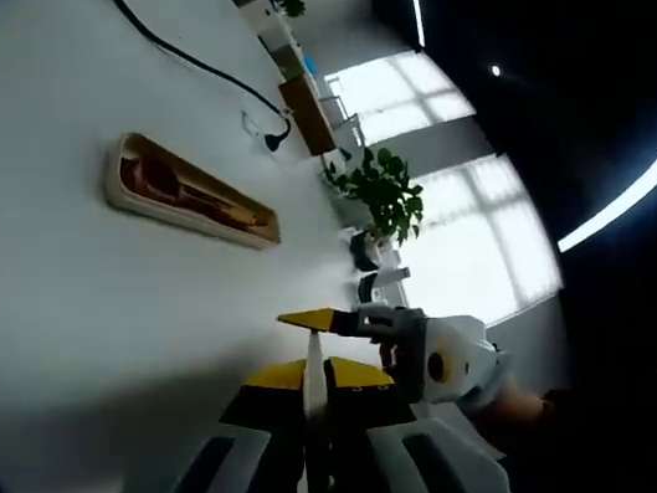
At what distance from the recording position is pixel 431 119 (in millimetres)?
2828

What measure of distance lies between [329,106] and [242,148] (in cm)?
270.5

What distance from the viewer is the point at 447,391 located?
16.4cm

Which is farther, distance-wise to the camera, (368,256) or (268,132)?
(368,256)

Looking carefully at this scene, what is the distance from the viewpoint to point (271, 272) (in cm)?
33.9

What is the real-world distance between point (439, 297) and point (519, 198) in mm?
1435

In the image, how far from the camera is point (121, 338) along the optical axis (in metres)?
0.112

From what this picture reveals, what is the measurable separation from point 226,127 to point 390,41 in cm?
484.9

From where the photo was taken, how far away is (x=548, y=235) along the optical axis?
79.69 inches

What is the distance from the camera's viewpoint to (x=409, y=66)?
3.213m

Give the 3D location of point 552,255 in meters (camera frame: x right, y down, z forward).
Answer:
(2.291, 0.112, 1.957)

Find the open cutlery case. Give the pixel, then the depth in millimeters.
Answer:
(189, 194), 201 millimeters

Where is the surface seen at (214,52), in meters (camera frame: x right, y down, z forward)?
(-0.199, -0.335, 0.331)

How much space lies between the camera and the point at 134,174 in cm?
13.6

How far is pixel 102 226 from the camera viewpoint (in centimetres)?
11.9

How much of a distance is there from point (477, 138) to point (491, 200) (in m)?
0.821

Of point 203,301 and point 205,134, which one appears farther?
point 205,134

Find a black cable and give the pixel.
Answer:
[176, 51]

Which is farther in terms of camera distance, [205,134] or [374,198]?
[374,198]
